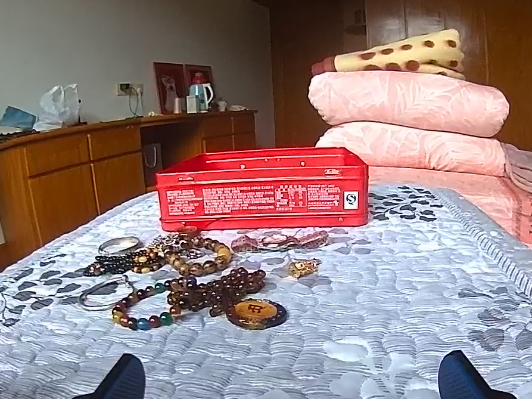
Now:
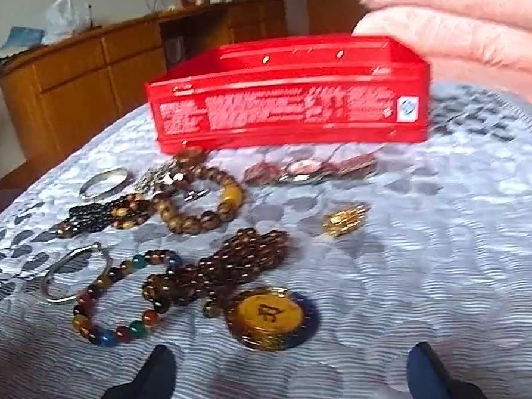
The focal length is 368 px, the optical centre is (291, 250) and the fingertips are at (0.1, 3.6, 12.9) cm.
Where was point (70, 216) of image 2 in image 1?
[95, 262]
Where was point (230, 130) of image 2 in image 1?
[219, 215]
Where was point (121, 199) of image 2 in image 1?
[140, 252]
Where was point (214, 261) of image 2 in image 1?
[217, 284]
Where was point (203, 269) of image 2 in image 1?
[210, 288]
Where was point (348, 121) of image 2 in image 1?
[307, 210]
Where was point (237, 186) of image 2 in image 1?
[227, 249]
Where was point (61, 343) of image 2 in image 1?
[102, 330]
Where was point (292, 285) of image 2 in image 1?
[269, 299]
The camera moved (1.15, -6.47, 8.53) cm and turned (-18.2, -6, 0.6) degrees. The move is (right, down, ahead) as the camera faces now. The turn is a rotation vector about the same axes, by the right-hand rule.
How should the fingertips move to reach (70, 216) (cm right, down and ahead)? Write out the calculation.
Match in image 1: (95, 262)
Lens distortion: too large to triangulate
Estimated depth ≈ 23.7 cm
Right of the camera ≈ -16.4 cm
Down from the camera ≈ -2.5 cm
From the fingertips = (right, down, depth) − fingertips = (-16.4, -2.5, 23.7) − (0.1, 3.6, 12.9) = (-16.5, -6.1, 10.8) cm
Between the fingers? no
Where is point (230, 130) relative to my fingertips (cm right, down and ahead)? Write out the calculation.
Match in image 1: (219, 215)
Lens distortion: too large to triangulate
Estimated depth ≈ 30.3 cm
Right of the camera ≈ -5.3 cm
Down from the camera ≈ -10.3 cm
From the fingertips = (right, down, depth) − fingertips = (-5.3, -10.3, 30.3) − (0.1, 3.6, 12.9) = (-5.4, -13.9, 17.4) cm
Between the fingers? no
